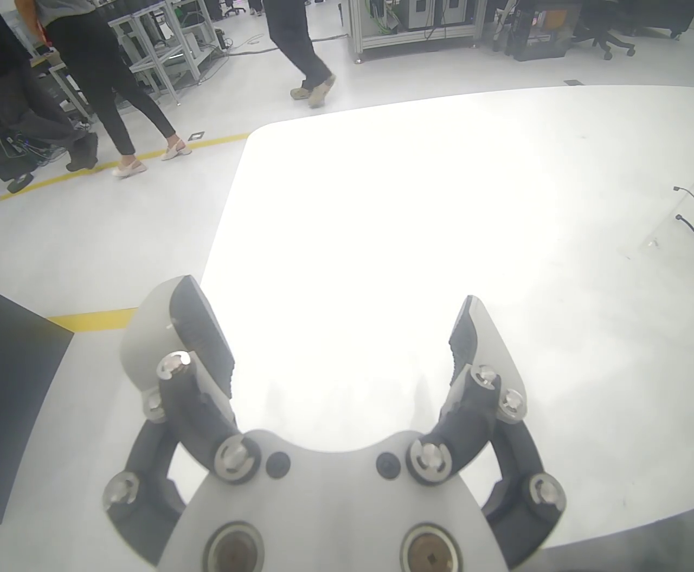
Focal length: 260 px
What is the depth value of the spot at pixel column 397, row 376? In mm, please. 203 millimeters
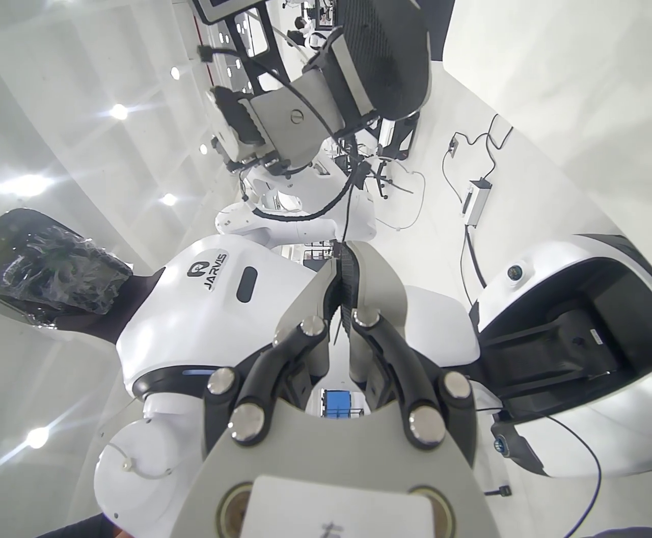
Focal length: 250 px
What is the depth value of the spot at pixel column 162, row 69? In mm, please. 3552 millimeters
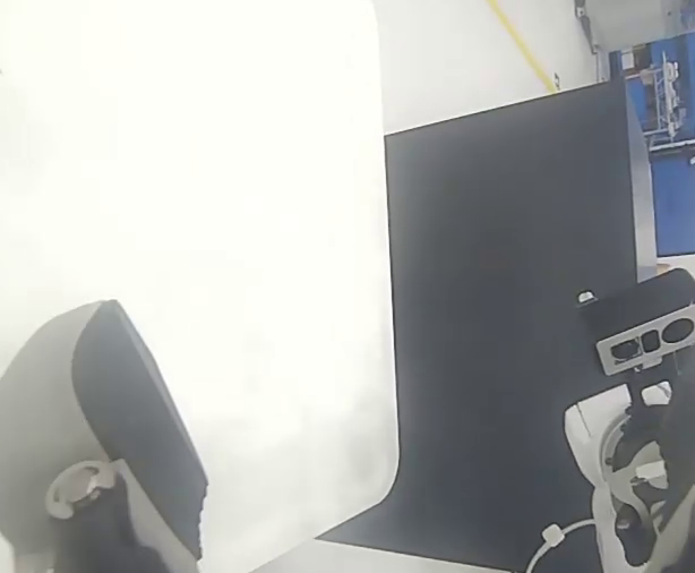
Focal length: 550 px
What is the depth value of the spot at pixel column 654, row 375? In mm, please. 316 millimeters
